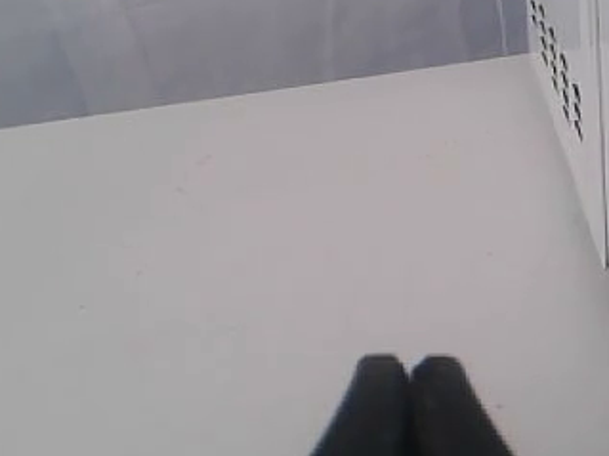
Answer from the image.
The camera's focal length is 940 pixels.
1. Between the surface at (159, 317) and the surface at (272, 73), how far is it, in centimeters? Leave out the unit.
29
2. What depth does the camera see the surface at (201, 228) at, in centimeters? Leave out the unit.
50
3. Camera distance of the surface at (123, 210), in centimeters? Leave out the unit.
53
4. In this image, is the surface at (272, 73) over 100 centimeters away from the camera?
Nope
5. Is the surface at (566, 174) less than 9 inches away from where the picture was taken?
Nope
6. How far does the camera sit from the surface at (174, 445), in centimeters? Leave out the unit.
39
